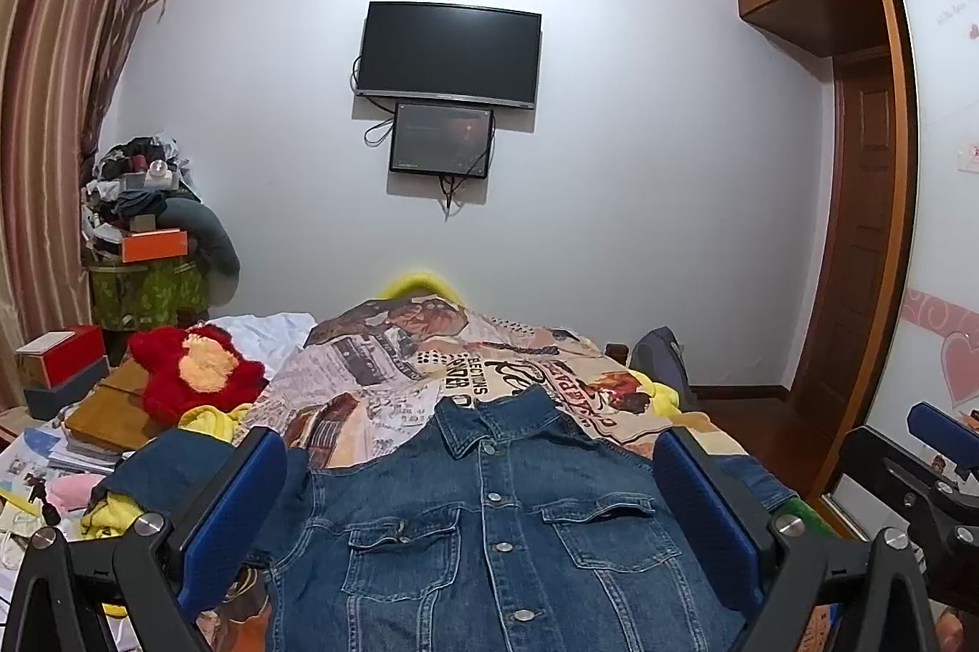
Estimate the real-world distance between the dark monitor at (x=434, y=137) and the denim jacket at (x=494, y=589). In inches, please. No need to be exact. Reply in plain English.
=> Taking depth into account, the dark monitor at (x=434, y=137) and the denim jacket at (x=494, y=589) are 65 inches apart.
Could you tell me the width of the dark monitor at (x=434, y=137), in inches? No need to be exact. Reply in plain English.
=> The width across the dark monitor at (x=434, y=137) works out to 16 inches.
whats closer to the camera the red plush toy at (x=195, y=366) or the dark monitor at (x=434, y=137)
Reply in plain English.
=> Of the red plush toy at (x=195, y=366) and the dark monitor at (x=434, y=137), the one in front from the camera's view is the red plush toy.
